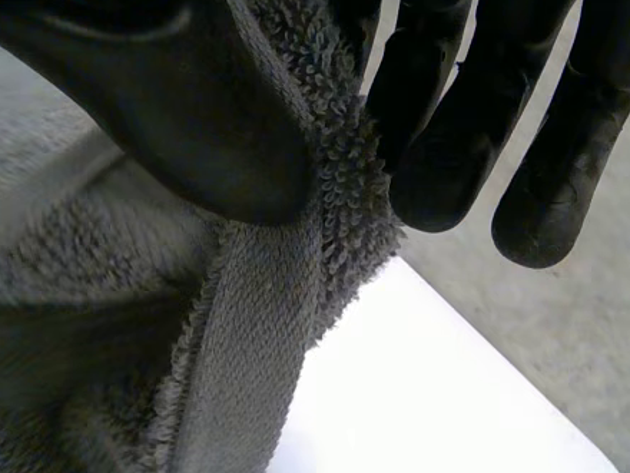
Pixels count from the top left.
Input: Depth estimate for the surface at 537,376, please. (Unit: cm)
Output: 63 centimetres
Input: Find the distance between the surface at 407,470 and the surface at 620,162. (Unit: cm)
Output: 41 centimetres
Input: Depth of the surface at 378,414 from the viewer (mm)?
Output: 384 millimetres
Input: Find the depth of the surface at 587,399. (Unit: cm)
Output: 61 centimetres
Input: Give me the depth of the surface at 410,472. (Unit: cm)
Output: 36 centimetres
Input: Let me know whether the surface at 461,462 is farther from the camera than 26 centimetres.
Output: yep
